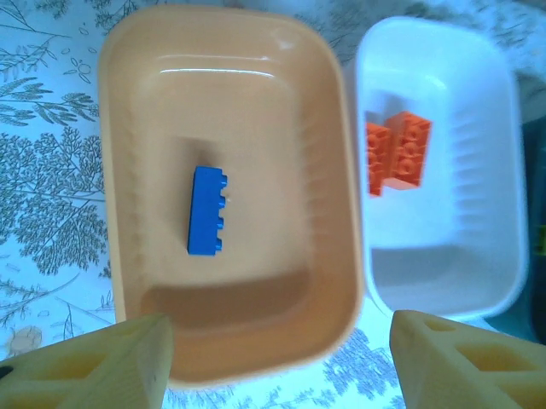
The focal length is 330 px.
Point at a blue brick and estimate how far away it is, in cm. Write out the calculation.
Pixel: (209, 179)
Opposite edges: (203, 255), (211, 167)
Size in the image = sqrt((211 - 203)**2 + (255 - 167)**2) = 88 px
Actual size ~ 6.5 cm
Distance from the camera = focal length * actual size / size in the image = 330 * 6.5 / 88 = 24.4 cm
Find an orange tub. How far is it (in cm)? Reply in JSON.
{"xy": [235, 91], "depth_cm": 28.1}
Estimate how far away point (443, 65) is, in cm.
31.6
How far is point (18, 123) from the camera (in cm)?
23.8
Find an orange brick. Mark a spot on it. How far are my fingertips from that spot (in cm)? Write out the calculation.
Where the fingertips would meet: pixel (282, 326), depth ~ 9.4 cm
Orange brick: pixel (410, 128), depth ~ 29.7 cm
Ahead = object depth - fingertip depth = 29.7 - 9.4 = 20.3 cm
Right of the fingertips ~ 11.9 cm
Down from the fingertips ~ -10.3 cm
Total distance = sqrt(ahead**2 + right**2 + down**2) = sqrt(20.3**2 + 11.9**2 + (-10.3)**2) = 25.7 cm
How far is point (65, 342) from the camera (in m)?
0.073
